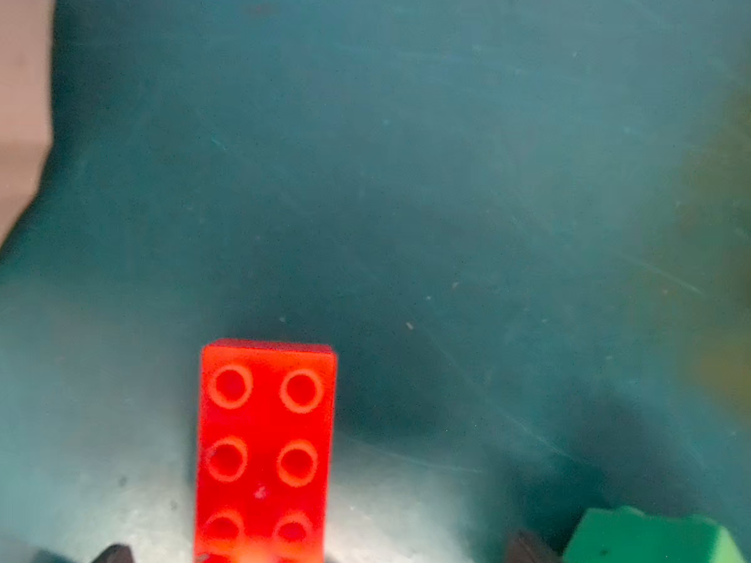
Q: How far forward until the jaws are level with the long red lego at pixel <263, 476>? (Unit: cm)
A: 1.2 centimeters
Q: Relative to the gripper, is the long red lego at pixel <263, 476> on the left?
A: yes
